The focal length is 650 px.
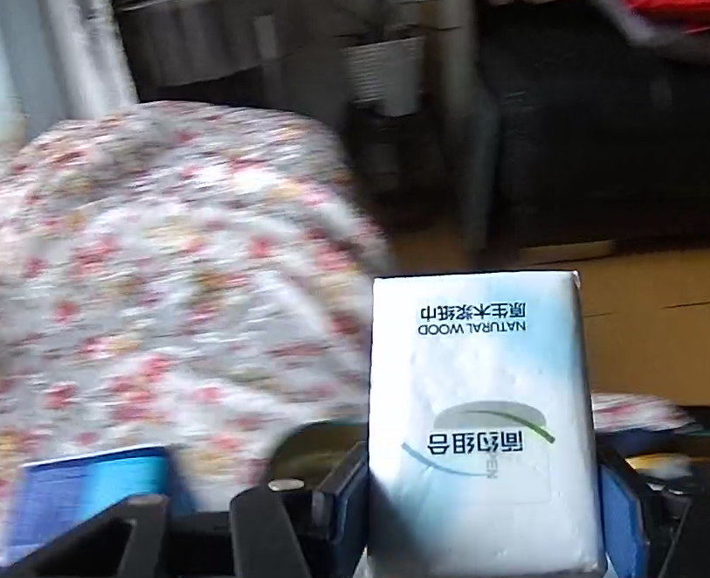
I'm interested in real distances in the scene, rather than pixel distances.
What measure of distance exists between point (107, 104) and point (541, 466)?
108.3 centimetres

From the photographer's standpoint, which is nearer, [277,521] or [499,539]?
[277,521]

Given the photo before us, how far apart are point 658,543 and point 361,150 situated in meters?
1.184

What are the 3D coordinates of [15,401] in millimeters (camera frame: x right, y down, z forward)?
(-266, 83, 450)

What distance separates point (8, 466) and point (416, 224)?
100.9 cm

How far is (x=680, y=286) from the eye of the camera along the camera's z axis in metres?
1.010

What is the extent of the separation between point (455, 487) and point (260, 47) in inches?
37.64

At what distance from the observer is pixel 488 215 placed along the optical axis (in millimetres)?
1087

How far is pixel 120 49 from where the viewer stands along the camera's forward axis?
92.6 cm

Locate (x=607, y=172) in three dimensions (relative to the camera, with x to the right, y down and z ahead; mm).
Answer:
(399, -189, 979)

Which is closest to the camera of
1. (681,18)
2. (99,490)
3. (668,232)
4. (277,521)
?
(277,521)

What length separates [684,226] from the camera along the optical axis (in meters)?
1.049

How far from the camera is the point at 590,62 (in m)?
0.957

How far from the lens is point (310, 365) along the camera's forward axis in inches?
17.04

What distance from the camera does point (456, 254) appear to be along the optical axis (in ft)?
3.936

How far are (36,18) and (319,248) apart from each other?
1.156 meters

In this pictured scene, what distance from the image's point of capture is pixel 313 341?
0.453 meters

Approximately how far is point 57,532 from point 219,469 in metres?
0.115

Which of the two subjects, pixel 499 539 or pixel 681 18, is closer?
pixel 499 539

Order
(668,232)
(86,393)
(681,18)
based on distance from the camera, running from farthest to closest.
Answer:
(668,232), (681,18), (86,393)

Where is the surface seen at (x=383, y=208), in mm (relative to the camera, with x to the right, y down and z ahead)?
(56, -160, 1297)

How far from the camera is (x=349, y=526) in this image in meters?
0.104

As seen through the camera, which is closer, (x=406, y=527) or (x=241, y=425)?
(x=406, y=527)
